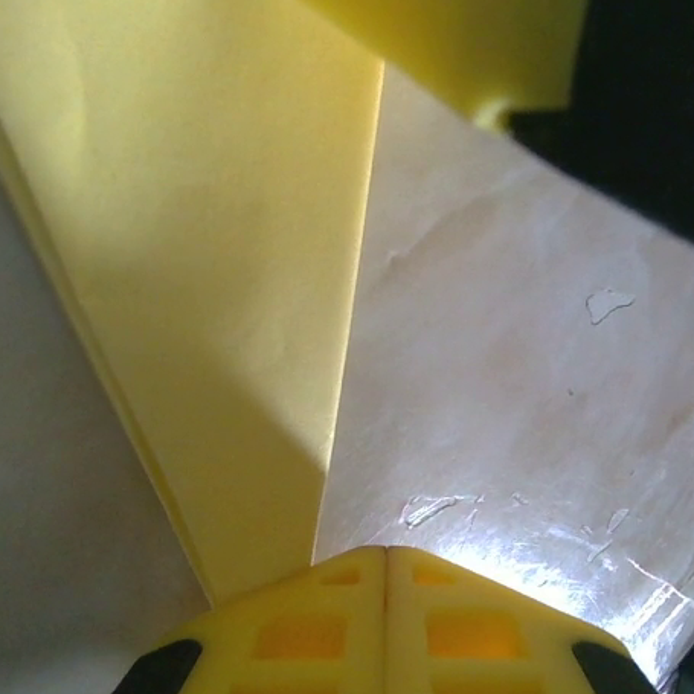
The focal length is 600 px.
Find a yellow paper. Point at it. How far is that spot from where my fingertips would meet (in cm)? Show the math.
Where the fingertips would meet: pixel (385, 577), depth ≈ 9.4 cm
Yellow paper: pixel (179, 133), depth ≈ 5.6 cm
Ahead = object depth − fingertip depth = 5.6 − 9.4 = -3.8 cm
Right of the fingertips ≈ -2.0 cm
Down from the fingertips ≈ -5.5 cm
Total distance = √(ahead² + right² + down²) = √((-3.8)² + (-2.0)² + (-5.5)²) = 7.0 cm
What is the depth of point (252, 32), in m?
0.057
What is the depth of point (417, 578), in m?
0.081
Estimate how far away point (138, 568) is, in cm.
7.0
